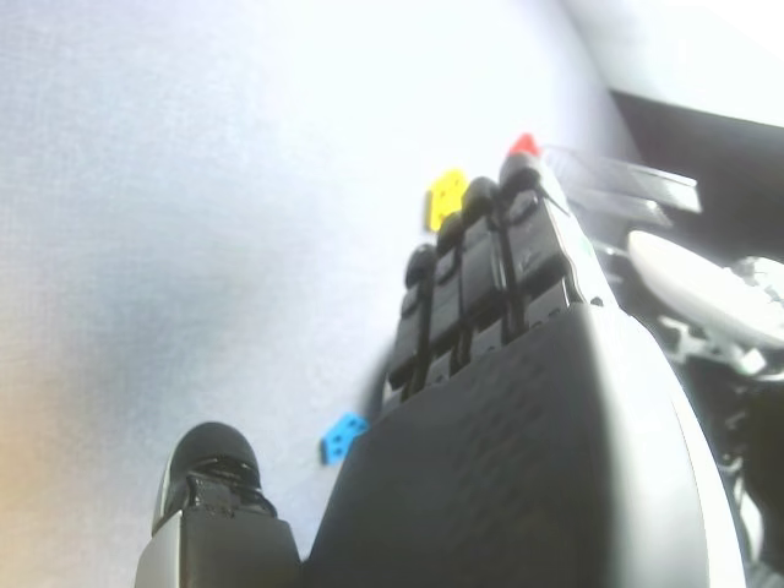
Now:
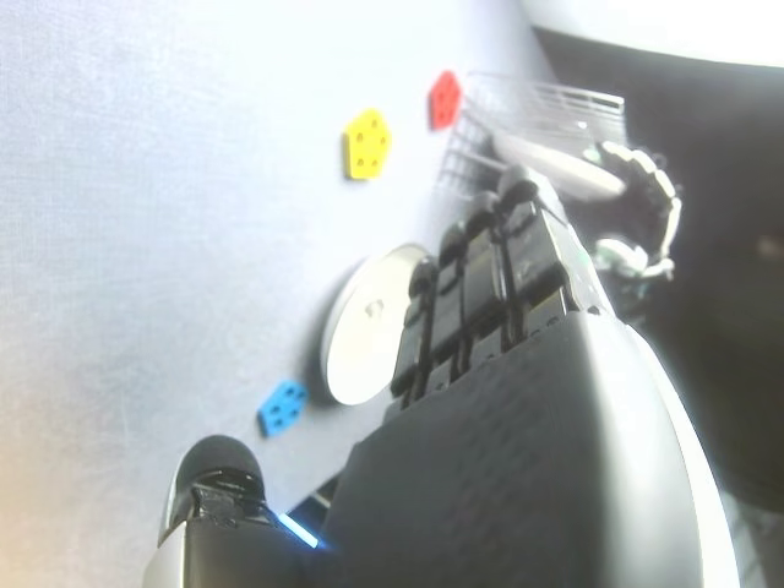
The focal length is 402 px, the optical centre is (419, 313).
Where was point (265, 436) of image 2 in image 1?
[325, 463]
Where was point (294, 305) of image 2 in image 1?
[367, 342]
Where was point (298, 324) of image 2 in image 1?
[367, 360]
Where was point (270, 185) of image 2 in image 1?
[361, 234]
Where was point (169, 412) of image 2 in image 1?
[249, 431]
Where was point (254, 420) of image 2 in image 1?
[317, 447]
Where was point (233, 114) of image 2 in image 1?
[340, 173]
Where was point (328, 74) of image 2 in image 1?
[422, 139]
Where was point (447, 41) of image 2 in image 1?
[529, 108]
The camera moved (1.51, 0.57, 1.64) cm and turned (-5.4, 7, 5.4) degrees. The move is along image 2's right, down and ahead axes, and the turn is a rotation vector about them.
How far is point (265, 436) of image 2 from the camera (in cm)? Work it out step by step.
In image 1: (325, 463)
Lens distortion: small
Without the rotation = (325, 463) rotated by (5.4, -7, -5.4) degrees = (288, 436)
Disparity in x = 288 − 265 = 23 px
Pixels from centre = 288 − 419 = -131 px
Depth = (focal length × move right − pixels from centre × move ahead) ÷ disparity = (402 × 1.51 − (-131) × 1.64) ÷ 23 = (607.02 − (-214.84)) ÷ 23 = 821.86 ÷ 23 = 35.7 cm
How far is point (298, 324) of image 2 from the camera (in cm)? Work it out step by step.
In image 1: (367, 360)
Lens distortion: small
Without the rotation = (367, 360) rotated by (5.4, -7, -5.4) degrees = (320, 330)
Disparity in x = 320 − 298 = 22 px
Pixels from centre = 320 − 419 = -99 px
Depth = (focal length × move right − pixels from centre × move ahead) ÷ disparity = (402 × 1.51 − (-99) × 1.64) ÷ 22 = (607.02 − (-162.36)) ÷ 22 = 769.38 ÷ 22 = 35.0 cm
